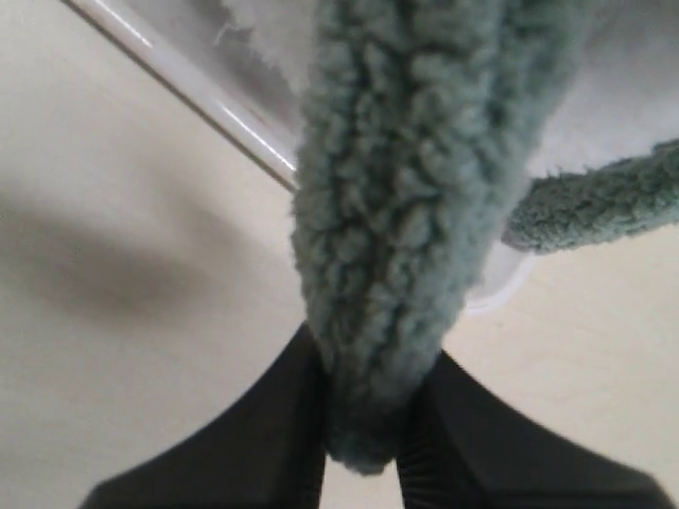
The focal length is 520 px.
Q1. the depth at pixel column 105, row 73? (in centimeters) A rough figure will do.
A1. About 14cm from the camera.

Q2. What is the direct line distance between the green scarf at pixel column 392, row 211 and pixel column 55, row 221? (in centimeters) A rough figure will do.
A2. approx 11cm

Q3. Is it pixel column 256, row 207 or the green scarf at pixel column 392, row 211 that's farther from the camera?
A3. Farther: pixel column 256, row 207

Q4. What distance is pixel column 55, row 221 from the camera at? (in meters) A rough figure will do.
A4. Roughly 0.14m from the viewpoint.

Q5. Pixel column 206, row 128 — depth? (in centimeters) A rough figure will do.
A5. That's 16cm.

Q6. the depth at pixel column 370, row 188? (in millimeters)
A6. It's 74mm away.

